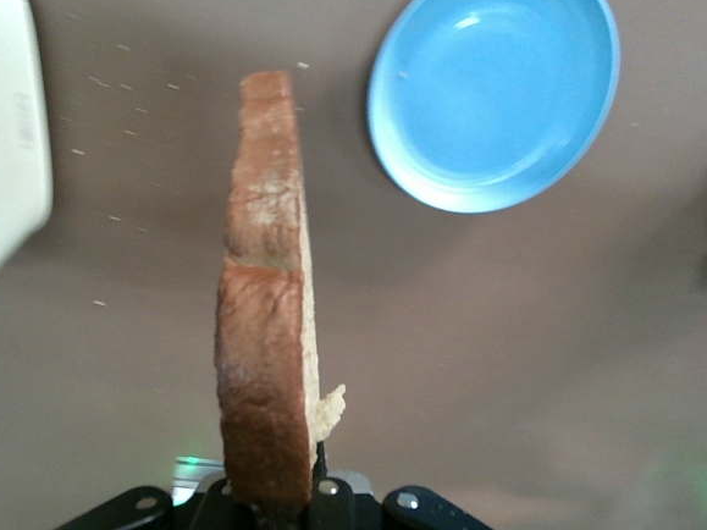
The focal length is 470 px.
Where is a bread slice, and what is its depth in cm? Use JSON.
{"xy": [276, 419], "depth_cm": 9.0}
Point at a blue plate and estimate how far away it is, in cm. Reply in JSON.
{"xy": [496, 70], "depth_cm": 38.1}
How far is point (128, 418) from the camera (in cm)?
57.4
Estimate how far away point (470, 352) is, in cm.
56.4
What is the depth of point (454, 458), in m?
0.680
